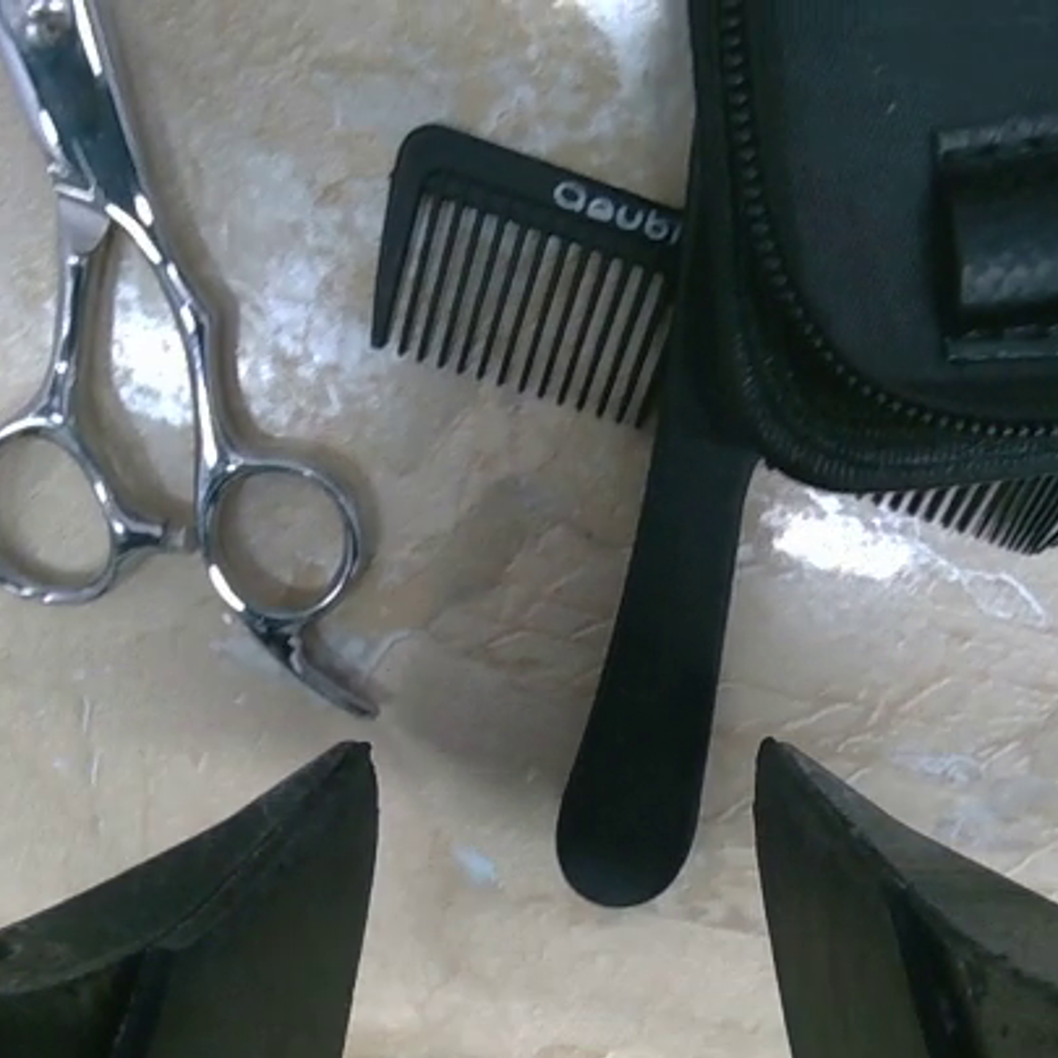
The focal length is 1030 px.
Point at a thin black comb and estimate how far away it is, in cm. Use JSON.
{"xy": [529, 272], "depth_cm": 13.3}
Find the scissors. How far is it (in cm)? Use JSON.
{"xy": [58, 53], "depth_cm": 11.8}
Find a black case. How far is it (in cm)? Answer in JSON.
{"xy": [1014, 236], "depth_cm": 11.0}
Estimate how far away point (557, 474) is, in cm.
14.6
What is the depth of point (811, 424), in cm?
12.4
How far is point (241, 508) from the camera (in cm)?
14.7
